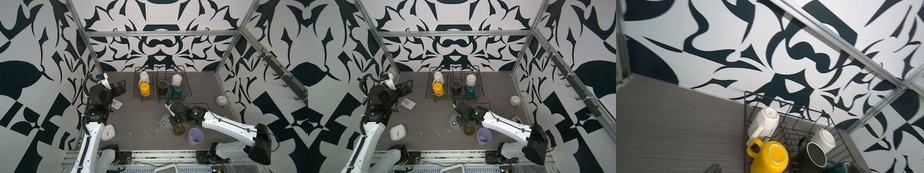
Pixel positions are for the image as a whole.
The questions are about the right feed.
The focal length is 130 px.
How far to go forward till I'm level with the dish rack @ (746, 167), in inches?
Looking down the gripper's axis, the fingertips are behind the dish rack @ (746, 167) by 5.3 inches.
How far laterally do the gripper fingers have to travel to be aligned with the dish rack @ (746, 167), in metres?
The TCP must translate sideways to align with the dish rack @ (746, 167), by 0.080 metres to the left.
